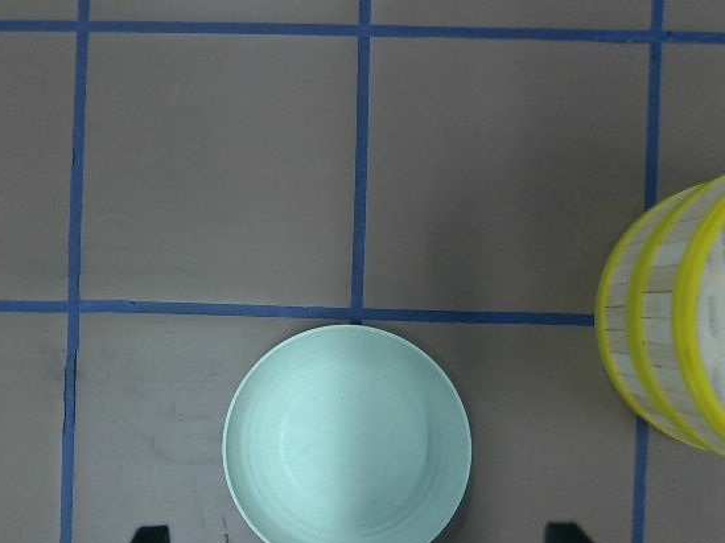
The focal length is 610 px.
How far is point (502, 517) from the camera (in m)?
0.515
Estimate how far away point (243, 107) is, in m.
0.523
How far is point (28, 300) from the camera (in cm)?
52.8
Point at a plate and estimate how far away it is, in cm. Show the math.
Pixel: (347, 449)
Opposite edges: (223, 449), (470, 449)
Span in pixels = 470 − 223 = 247 px
Physical span ≈ 20.0 cm
Depth = focal length × physical span / span in pixels = 610 × 20.0 / 247 = 49.4 cm
